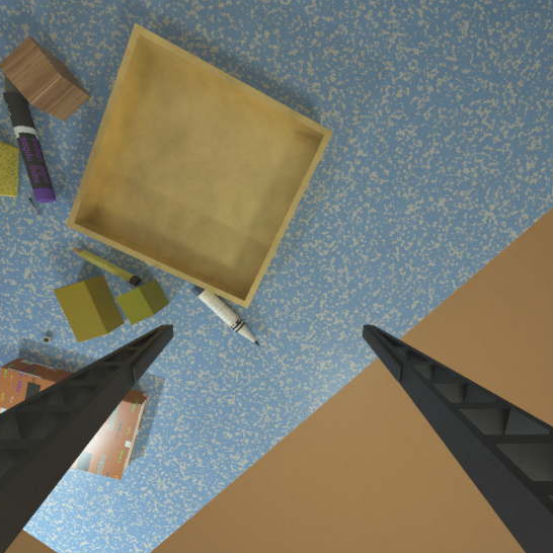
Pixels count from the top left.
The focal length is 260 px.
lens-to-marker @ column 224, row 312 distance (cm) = 31.3
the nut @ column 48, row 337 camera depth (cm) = 32.4
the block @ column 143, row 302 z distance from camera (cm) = 27.8
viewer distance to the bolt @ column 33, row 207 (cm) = 29.5
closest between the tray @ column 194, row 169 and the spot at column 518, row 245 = tray @ column 194, row 169
